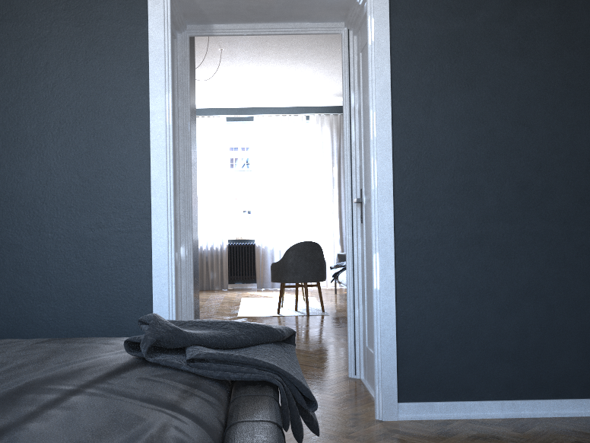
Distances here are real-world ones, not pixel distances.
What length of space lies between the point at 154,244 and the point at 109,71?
875 millimetres

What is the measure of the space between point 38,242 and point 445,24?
2.26 m

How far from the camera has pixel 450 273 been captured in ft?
11.0

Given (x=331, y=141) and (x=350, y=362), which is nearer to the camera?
(x=350, y=362)

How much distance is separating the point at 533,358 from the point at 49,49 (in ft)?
9.22

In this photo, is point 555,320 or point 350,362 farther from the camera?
point 350,362

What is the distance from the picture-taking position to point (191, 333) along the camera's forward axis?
1.71 metres

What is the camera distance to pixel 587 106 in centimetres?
339

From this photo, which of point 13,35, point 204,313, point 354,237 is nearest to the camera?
point 13,35

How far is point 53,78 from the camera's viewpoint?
10.7 feet

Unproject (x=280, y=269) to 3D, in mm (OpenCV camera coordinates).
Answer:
(-164, 523, 7414)

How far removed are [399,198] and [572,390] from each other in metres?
1.27

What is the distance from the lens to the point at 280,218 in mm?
10747

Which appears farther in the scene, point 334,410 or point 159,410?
point 334,410

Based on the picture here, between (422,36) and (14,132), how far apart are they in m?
2.06

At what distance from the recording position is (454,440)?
298 cm

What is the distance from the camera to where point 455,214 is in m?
3.35

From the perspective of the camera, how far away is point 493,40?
133 inches

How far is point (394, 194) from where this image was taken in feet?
10.9

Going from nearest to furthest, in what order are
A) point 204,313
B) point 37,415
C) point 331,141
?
1. point 37,415
2. point 204,313
3. point 331,141

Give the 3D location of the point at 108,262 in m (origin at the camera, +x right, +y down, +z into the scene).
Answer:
(-0.91, 0.20, 3.25)

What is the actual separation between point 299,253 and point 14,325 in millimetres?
4347

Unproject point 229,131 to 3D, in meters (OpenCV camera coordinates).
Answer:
(-1.08, -1.50, 11.16)
